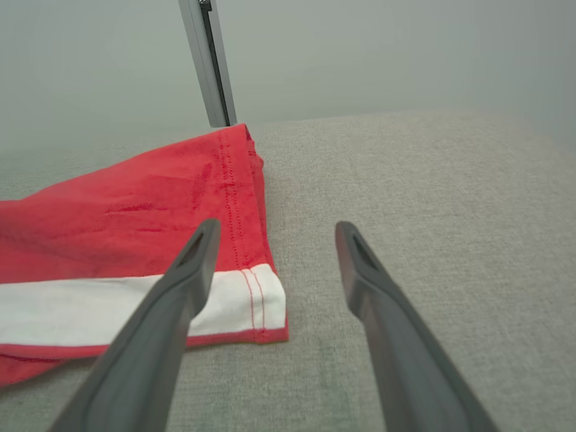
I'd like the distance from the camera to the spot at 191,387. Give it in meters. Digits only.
0.135
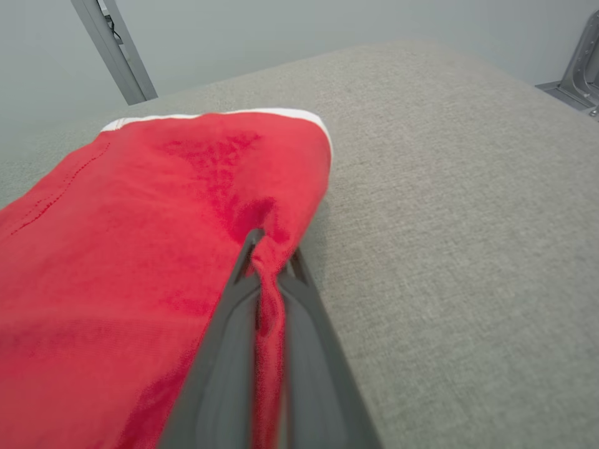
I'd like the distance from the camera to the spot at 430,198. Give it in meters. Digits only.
0.177
